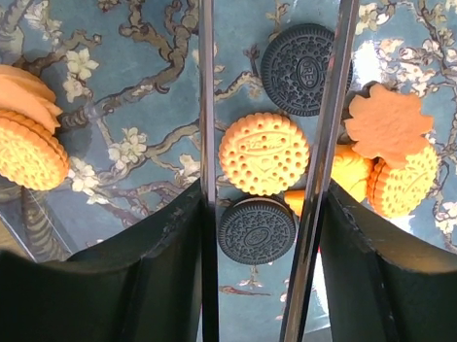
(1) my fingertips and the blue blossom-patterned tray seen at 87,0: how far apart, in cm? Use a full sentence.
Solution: The Euclidean distance from the gripper fingertips to the blue blossom-patterned tray seen at 87,0 is 12.2 centimetres.
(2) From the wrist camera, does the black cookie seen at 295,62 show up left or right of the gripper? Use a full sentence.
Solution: To grasp the black cookie seen at 295,62, the jaws have to slide right.
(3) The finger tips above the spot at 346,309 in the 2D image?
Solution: Yep.
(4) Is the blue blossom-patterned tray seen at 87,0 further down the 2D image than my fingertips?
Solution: Nope.
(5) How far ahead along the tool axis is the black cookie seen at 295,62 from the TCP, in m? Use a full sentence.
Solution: The along-axis distance from the fingertips to the black cookie seen at 295,62 works out to 0.065 metres.
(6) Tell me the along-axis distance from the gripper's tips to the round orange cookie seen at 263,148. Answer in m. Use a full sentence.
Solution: Moving straight along its axis, the tool tip reaches the level of the round orange cookie seen at 263,148 after 0.044 metres.
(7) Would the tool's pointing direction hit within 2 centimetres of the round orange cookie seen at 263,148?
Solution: Nope.
